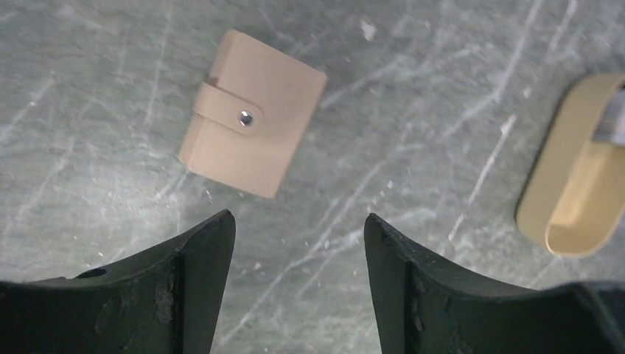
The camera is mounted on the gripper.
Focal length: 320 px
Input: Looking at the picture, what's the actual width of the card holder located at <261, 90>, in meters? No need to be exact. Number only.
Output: 0.08
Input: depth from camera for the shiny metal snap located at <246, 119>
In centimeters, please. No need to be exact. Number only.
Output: 23
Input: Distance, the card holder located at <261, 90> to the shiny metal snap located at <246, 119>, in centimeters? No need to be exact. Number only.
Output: 2
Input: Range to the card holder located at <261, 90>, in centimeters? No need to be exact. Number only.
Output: 23
